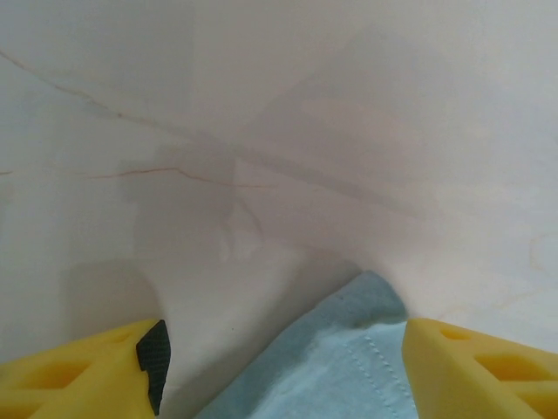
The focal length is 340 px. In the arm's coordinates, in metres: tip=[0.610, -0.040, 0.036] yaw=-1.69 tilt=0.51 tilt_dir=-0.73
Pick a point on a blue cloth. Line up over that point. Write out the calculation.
Blue cloth: at (334, 367)
Where the gripper would land: (273, 321)
Gap right in the picture ≈ 0.019 m
Gap up in the picture ≈ -0.017 m
Picture right, in the arm's axes = (cos(yaw), sin(yaw)) = (cos(-1.69), sin(-1.69)) = (-0.119, -0.993)
Picture up, in the arm's axes = (-sin(yaw), cos(yaw)) = (0.993, -0.119)
Move = gap right × picture right + gap up × picture up = 0.019 × (-0.119, -0.993) + (-0.017) × (0.993, -0.119) = (-0.019, -0.017) m
New position = tip + move = (0.610, -0.040) + (-0.019, -0.017) = (0.591, -0.057) m
Length of the move = √((-0.019)² + (-0.017)²) = 0.025 m
Lined up to begin with (within 0.02 m)? 0.025 ≥ 0.02, so no
